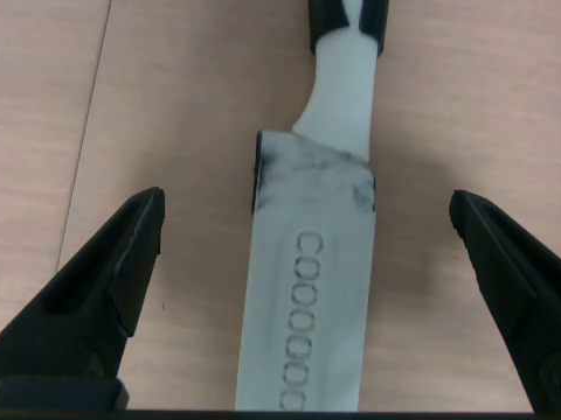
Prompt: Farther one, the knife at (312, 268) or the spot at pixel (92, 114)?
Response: The spot at pixel (92, 114), I'd say.

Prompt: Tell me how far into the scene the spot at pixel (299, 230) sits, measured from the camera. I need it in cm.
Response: 13.5 cm.

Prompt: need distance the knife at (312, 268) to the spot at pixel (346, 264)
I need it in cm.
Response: The distance is about 1.2 cm.

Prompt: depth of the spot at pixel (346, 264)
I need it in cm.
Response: Estimated at 13.6 cm.

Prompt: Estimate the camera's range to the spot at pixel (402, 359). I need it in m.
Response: 0.157 m, roughly.

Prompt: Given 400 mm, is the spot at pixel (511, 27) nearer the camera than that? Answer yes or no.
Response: Yes

